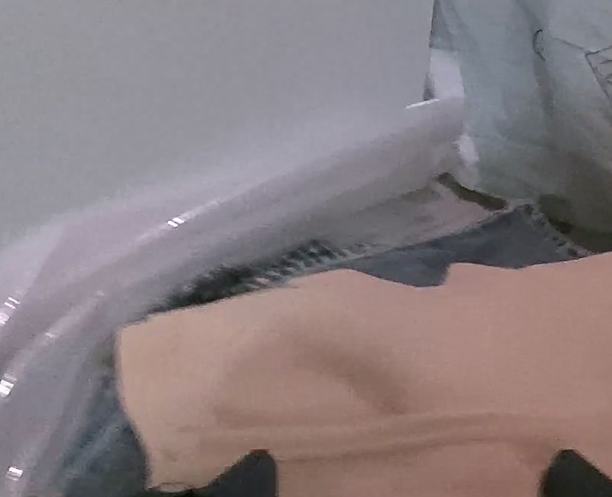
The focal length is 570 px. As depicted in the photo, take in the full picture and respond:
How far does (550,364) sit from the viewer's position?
18.8 centimetres

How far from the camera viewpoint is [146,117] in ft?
0.992

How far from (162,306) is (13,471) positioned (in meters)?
0.122

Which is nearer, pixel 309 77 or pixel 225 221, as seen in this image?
pixel 225 221

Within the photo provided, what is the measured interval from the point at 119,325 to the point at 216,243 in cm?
7.5

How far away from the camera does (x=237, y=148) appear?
0.353 m

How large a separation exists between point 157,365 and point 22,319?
3.52 inches

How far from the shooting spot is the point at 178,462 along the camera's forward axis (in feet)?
0.615

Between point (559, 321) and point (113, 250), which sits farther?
point (113, 250)

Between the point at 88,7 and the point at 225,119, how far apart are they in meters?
0.116

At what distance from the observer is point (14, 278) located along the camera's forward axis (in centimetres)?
26.9

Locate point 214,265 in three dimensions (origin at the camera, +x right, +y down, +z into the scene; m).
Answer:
(-0.054, 0.009, 0.330)

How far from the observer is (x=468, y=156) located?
1.496 ft

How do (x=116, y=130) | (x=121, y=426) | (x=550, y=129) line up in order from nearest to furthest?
(x=121, y=426)
(x=116, y=130)
(x=550, y=129)

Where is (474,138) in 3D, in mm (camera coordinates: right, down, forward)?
(137, -94, 450)

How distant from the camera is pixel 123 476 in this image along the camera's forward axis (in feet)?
0.673

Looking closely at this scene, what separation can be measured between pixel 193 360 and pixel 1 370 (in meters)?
0.109

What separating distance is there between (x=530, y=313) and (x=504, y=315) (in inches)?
0.41

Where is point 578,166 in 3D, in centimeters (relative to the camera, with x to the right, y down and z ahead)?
(19.8, -6.6, 38.0)

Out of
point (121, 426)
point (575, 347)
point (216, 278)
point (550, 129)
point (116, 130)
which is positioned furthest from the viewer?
point (550, 129)

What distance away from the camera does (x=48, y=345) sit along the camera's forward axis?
0.260m

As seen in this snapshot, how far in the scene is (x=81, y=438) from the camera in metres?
0.229
